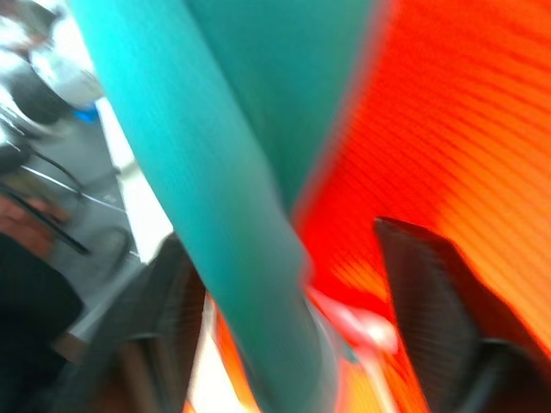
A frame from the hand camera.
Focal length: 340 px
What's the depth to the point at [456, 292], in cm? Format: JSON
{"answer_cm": 6.3}

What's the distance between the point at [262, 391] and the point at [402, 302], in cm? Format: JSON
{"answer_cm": 4.0}

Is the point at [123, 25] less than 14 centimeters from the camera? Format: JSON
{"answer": true}

